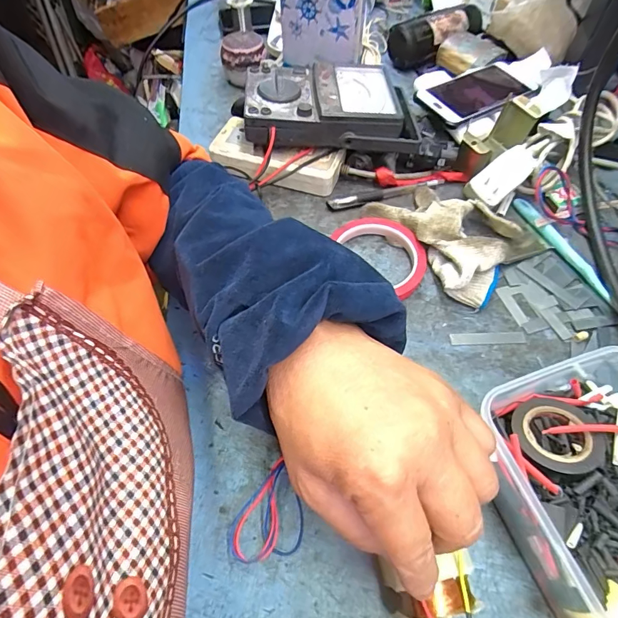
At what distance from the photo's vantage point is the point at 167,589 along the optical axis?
0.606 feet

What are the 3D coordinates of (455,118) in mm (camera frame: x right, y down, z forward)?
(178, -232, 501)

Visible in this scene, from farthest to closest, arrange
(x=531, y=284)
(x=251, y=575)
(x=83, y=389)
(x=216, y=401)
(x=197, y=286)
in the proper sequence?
(x=531, y=284), (x=216, y=401), (x=251, y=575), (x=197, y=286), (x=83, y=389)

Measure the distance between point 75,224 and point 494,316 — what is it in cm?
34.2

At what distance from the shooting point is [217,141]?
0.478 metres

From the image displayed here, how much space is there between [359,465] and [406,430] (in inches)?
1.02

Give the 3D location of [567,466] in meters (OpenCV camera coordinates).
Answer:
(0.165, 0.101, 0.263)

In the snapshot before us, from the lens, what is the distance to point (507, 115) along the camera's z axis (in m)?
0.474

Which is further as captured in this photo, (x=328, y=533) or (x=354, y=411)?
(x=328, y=533)

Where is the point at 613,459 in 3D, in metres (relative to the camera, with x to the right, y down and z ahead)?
(0.198, 0.098, 0.268)

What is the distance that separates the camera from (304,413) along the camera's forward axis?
0.198 m

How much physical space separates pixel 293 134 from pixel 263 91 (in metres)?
0.064

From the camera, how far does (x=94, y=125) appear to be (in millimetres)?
248

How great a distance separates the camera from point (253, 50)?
0.555m

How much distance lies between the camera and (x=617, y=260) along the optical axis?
0.418 metres

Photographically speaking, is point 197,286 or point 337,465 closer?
point 337,465

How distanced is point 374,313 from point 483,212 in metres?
0.260

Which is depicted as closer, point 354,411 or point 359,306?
point 354,411

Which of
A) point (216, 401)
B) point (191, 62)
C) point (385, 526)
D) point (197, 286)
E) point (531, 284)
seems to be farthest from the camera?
point (191, 62)

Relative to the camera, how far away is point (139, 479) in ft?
0.650

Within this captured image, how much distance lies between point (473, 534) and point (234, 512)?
0.172 meters

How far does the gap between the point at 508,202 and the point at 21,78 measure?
17.39 inches

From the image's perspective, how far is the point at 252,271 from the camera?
237 millimetres
